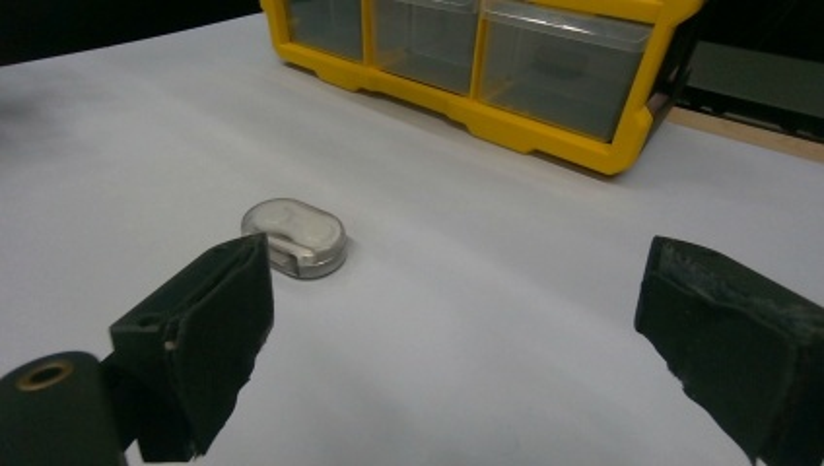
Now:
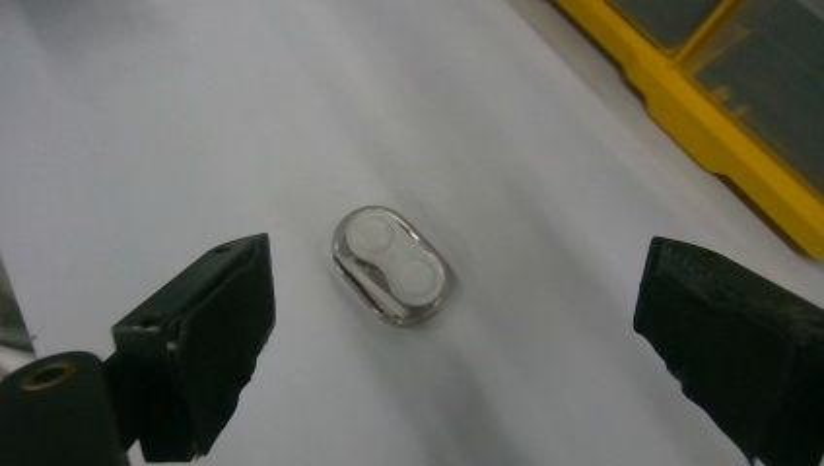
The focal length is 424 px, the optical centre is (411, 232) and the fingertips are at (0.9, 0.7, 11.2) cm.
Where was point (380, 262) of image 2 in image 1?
[285, 230]
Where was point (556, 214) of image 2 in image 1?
[426, 192]
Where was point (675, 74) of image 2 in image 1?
[477, 103]
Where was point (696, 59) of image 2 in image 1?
[483, 93]
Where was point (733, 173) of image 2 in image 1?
[542, 146]
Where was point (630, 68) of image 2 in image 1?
[449, 111]
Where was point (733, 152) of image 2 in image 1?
[537, 132]
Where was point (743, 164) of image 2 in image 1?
[547, 136]
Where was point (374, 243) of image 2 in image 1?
[277, 219]
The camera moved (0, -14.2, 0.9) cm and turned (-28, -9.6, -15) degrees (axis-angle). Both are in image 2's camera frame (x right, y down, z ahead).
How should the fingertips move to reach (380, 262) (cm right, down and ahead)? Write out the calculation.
In image 1: (285, 230)
Lens distortion: small
Without the rotation = (285, 230) rotated by (28, 9.6, 15) degrees = (382, -19)
Shift in y = -19 - 262 = -281 px
Pixels from centre = -19 - 232 = -251 px
Depth = (focal length × move down - pixels from centre × move ahead) / shift = (424 × (-14.2) - (-251) × 0.9) / (-281) = (-6020.8 - (-225.9)) / (-281) = -5794.9 / (-281) = 20.6 cm
Right of the camera = (x - centre x) × depth / focal length = (380 - 411) × 20.6 / 424 = -1.5 cm
Down from the camera = (y - centre y) × depth / focal length = (262 - 232) × 20.6 / 424 = 1.5 cm
Offset = (right, down, depth) - fingertips = (-1.5, 1.5, 20.6) - (0.9, 0.7, 11.2) = (-2.4, 0.8, 9.4) cm
Is that point where the fingertips would close? no
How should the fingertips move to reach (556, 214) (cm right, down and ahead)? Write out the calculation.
In image 1: (426, 192)
Lens distortion: small
Without the rotation = (426, 192) rotated by (28, 9.6, 15) degrees = (552, -32)
Shift in y = -32 - 214 = -246 px
Pixels from centre = -32 - 232 = -264 px
Depth = (focal length × move down - pixels from centre × move ahead) / shift = (424 × (-14.2) - (-264) × 0.9) / (-246) = (-6020.8 - (-237.6)) / (-246) = -5783.2 / (-246) = 23.5 cm
Right of the camera = (x - centre x) × depth / focal length = (556 - 411) × 23.5 / 424 = 8.0 cm
Down from the camera = (y - centre y) × depth / focal length = (214 - 232) × 23.5 / 424 = -1.0 cm
Offset = (right, down, depth) - fingertips = (8.0, -1.0, 23.5) - (0.9, 0.7, 11.2) = (7.1, -1.7, 12.3) cm
Is that point where the fingertips would close? no
